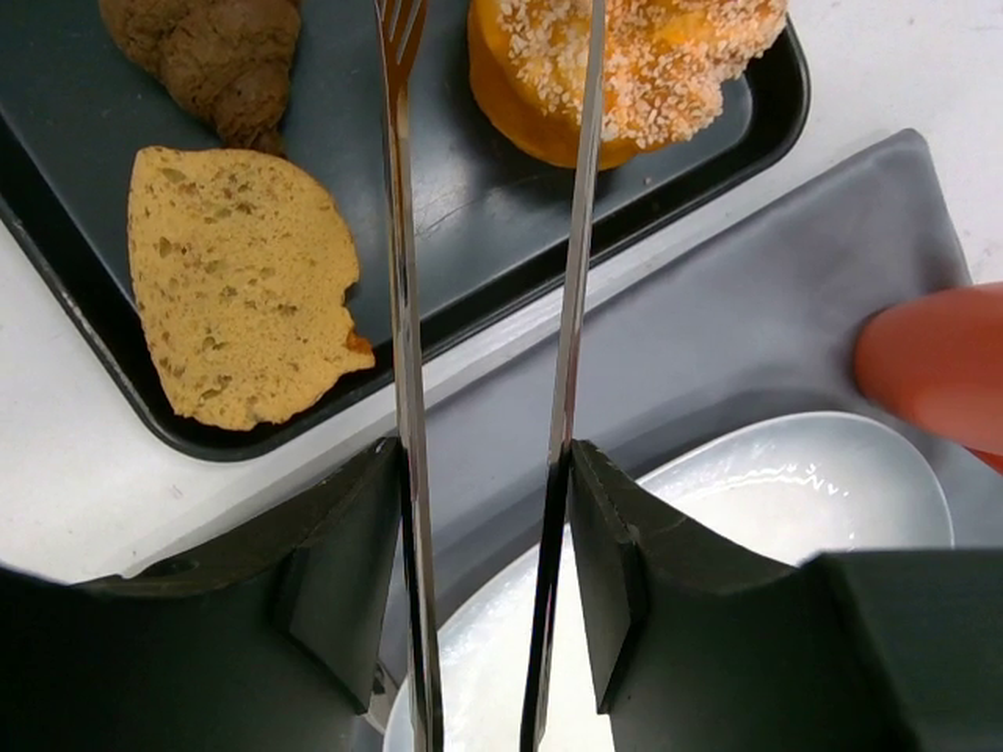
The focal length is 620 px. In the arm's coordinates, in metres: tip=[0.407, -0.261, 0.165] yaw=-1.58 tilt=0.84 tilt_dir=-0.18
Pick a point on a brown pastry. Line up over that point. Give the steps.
Brown pastry: pixel (221, 54)
Spot straight below the gripper: (435, 400)
Gap right in the picture ≈ -0.081 m
Gap up in the picture ≈ 0.134 m
Picture right, in the arm's axes = (cos(yaw), sin(yaw)) = (cos(-1.58), sin(-1.58)) = (-0.009, -1.000)
Picture up, in the arm's axes = (-sin(yaw), cos(yaw)) = (1.000, -0.009)
Move = gap right * picture right + gap up * picture up = -0.081 * (-0.009, -1.000) + 0.134 * (1.000, -0.009) = (0.135, 0.080) m
New position = tip + move = (0.407, -0.261) + (0.135, 0.080) = (0.542, -0.181) m
Length of the move = sqrt(0.135^2 + 0.080^2) = 0.157 m
Already lined up (within 0.02 m)? 0.157 >= 0.02, so no
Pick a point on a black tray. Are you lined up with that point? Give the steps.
Black tray: pixel (79, 110)
Spot straight below the gripper: (435, 400)
Gap right in the picture ≈ -0.146 m
Gap up in the picture ≈ 0.124 m
Picture right, in the arm's axes = (cos(yaw), sin(yaw)) = (cos(-1.58), sin(-1.58)) = (-0.009, -1.000)
Picture up, in the arm's axes = (-sin(yaw), cos(yaw)) = (1.000, -0.009)
Move = gap right * picture right + gap up * picture up = -0.146 * (-0.009, -1.000) + 0.124 * (1.000, -0.009) = (0.125, 0.145) m
New position = tip + move = (0.407, -0.261) + (0.125, 0.145) = (0.532, -0.116) m
Length of the move = sqrt(0.125^2 + 0.145^2) = 0.191 m
Lined up (within 0.02 m)? 0.191 >= 0.02, so no
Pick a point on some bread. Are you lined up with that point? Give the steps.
Bread: pixel (242, 251)
Spot straight below the gripper: (435, 400)
Gap right in the picture ≈ -0.078 m
Gap up in the picture ≈ 0.063 m
Picture right, in the arm's axes = (cos(yaw), sin(yaw)) = (cos(-1.58), sin(-1.58)) = (-0.009, -1.000)
Picture up, in the arm's axes = (-sin(yaw), cos(yaw)) = (1.000, -0.009)
Move = gap right * picture right + gap up * picture up = -0.078 * (-0.009, -1.000) + 0.063 * (1.000, -0.009) = (0.064, 0.077) m
New position = tip + move = (0.407, -0.261) + (0.064, 0.077) = (0.471, -0.184) m
Length of the move = sqrt(0.064^2 + 0.077^2) = 0.100 m
Lined up (within 0.02 m)? 0.100 >= 0.02, so no
